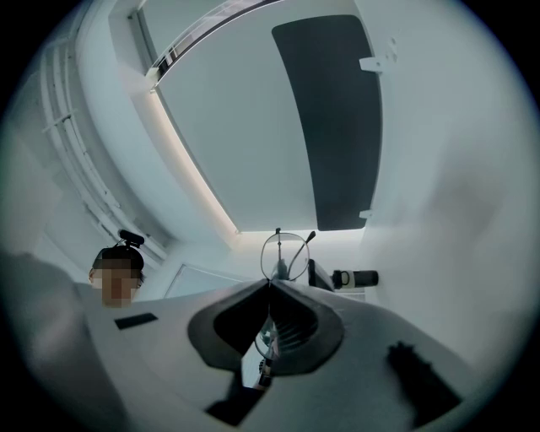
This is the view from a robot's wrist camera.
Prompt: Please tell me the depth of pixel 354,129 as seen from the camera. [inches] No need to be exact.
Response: 11 inches.

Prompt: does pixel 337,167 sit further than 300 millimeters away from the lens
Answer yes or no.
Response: Yes.

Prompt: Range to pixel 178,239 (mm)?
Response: 1466 millimeters.

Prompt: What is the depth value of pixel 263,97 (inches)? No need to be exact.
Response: 16 inches.

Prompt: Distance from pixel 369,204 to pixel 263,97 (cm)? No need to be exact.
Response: 62 centimeters.

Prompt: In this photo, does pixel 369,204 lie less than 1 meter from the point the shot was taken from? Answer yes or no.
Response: Yes.

